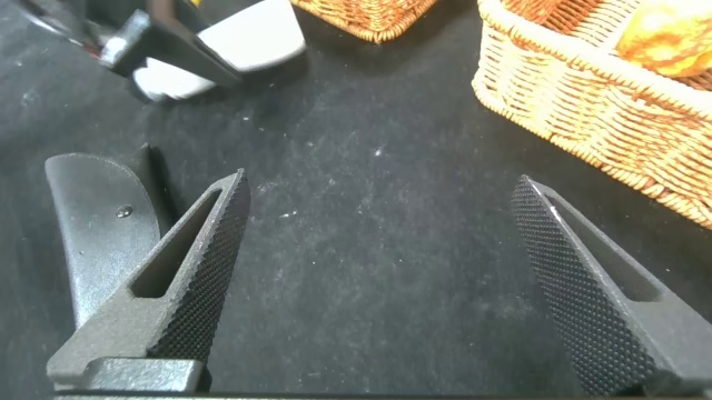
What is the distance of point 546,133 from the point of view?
220mm

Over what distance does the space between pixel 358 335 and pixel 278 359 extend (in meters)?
0.048

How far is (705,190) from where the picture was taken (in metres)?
0.169

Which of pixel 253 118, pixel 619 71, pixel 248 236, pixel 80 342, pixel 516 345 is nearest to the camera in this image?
pixel 80 342

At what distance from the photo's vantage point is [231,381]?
20.2cm

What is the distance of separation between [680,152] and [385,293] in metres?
0.158

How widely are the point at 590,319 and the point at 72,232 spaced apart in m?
0.277

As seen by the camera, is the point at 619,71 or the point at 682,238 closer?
the point at 619,71

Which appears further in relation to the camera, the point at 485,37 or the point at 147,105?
the point at 147,105

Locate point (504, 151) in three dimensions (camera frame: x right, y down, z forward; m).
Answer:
(0.095, -0.033, 0.226)

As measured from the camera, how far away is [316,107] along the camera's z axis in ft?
0.921

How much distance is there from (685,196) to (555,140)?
6.8cm

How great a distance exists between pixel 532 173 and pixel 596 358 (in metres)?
0.155

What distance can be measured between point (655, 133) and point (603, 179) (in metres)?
0.042

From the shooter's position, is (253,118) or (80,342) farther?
(253,118)

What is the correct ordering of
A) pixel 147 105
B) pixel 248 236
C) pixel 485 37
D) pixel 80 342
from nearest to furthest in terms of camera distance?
1. pixel 80 342
2. pixel 485 37
3. pixel 248 236
4. pixel 147 105

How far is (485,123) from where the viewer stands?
23.9 centimetres

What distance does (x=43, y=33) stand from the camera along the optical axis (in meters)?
0.442

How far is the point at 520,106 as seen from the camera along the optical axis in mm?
221

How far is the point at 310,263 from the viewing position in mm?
223

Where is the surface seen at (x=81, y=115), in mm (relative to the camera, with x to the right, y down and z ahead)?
(-265, -87, 349)

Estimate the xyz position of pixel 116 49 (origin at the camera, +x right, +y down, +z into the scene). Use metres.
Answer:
(-0.143, -0.093, 0.216)

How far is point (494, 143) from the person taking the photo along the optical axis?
230 millimetres
